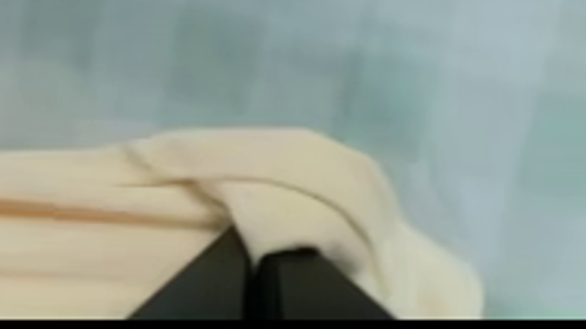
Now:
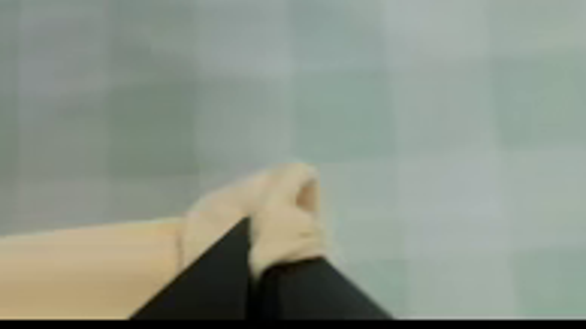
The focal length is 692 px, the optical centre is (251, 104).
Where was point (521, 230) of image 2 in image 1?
out of view
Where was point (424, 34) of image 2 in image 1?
out of view
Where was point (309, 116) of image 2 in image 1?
out of view
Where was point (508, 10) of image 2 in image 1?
out of view
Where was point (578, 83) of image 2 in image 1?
out of view
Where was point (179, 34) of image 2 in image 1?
out of view
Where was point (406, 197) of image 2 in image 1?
out of view
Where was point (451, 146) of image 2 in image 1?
out of view
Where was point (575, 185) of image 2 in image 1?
out of view
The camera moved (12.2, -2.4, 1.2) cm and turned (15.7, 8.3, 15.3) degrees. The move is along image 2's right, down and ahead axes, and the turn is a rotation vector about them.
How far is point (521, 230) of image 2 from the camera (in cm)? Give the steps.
Match in image 1: out of view, so can't triangulate
Depth by eye ≈ 27.0 cm
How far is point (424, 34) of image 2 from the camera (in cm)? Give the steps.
Match in image 1: out of view, so can't triangulate
Depth by eye ≈ 29.1 cm
